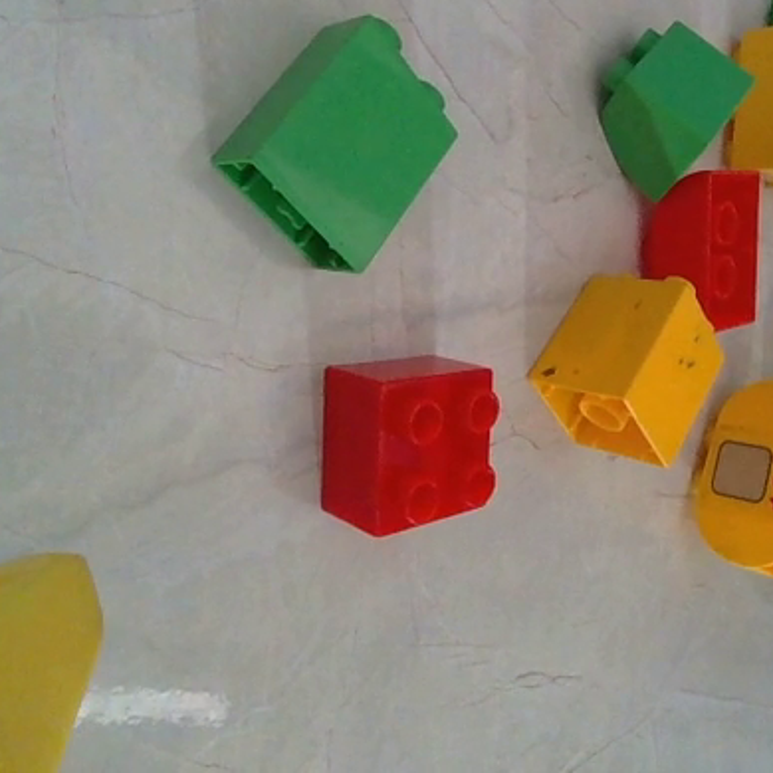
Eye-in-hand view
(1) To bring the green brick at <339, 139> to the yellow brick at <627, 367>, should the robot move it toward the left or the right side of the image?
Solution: Right.
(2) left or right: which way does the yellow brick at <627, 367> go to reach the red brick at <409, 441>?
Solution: Left.
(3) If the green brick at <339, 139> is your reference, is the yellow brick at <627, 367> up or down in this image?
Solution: Down.
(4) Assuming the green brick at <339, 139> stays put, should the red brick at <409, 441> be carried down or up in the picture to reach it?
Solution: Up.
